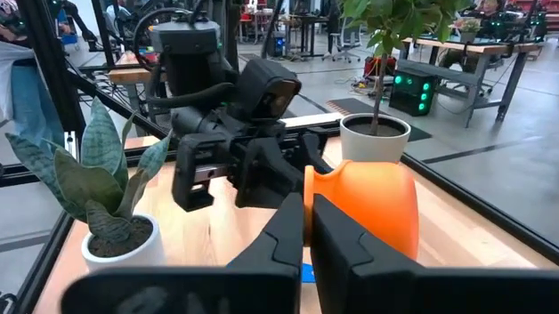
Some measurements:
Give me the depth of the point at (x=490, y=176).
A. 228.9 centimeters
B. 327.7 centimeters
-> A. 228.9 centimeters
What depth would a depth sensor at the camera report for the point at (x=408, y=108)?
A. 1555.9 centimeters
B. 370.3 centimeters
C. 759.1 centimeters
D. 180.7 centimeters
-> B. 370.3 centimeters
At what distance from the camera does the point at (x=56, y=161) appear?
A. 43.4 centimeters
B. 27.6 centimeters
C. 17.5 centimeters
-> B. 27.6 centimeters
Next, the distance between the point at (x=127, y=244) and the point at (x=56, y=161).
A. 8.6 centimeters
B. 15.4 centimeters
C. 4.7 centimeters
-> B. 15.4 centimeters
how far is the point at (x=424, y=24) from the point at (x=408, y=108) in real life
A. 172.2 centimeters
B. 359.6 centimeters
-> B. 359.6 centimeters
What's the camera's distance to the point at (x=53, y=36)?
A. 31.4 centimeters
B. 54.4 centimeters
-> B. 54.4 centimeters
